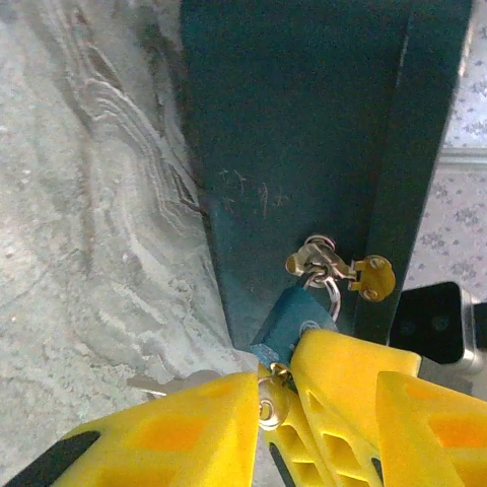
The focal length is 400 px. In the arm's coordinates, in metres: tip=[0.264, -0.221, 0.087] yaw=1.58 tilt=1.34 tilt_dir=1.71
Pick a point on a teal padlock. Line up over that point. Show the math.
Teal padlock: pixel (288, 323)
Going straight down, the gripper lands at: (64, 349)
Offset right in the picture ≈ 0.026 m
Offset up in the picture ≈ 0.002 m
Picture right, in the arm's axes = (cos(yaw), sin(yaw)) = (cos(1.58), sin(1.58)) = (-0.009, 1.000)
Picture up, in the arm's axes = (-sin(yaw), cos(yaw)) = (-1.000, -0.009)
Move = offset right × picture right + offset up × picture up = 0.026 × (-0.009, 1.000) + 0.002 × (-1.000, -0.009) = (-0.002, 0.026) m
Target = tip + move = (0.264, -0.221) + (-0.002, 0.026) = (0.262, -0.195) m
Distance to move = √((-0.002)² + 0.026²) = 0.026 m
Already lined up (within 0.02 m)? 0.026 ≥ 0.02, so no
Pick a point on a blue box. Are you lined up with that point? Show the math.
Blue box: pixel (287, 122)
Going straight down, the gripper lands at: (64, 349)
Offset right in the picture ≈ 0.042 m
Offset up in the picture ≈ 0.059 m
Picture right, in the arm's axes = (cos(yaw), sin(yaw)) = (cos(1.58), sin(1.58)) = (-0.009, 1.000)
Picture up, in the arm's axes = (-sin(yaw), cos(yaw)) = (-1.000, -0.009)
Move = offset right × picture right + offset up × picture up = 0.042 × (-0.009, 1.000) + 0.059 × (-1.000, -0.009) = (-0.059, 0.041) m
Target = tip + move = (0.264, -0.221) + (-0.059, 0.041) = (0.205, -0.180) m
Distance to move = √((-0.059)² + 0.041²) = 0.072 m
Lined up (within 0.02 m)? 0.072 ≥ 0.02, so no
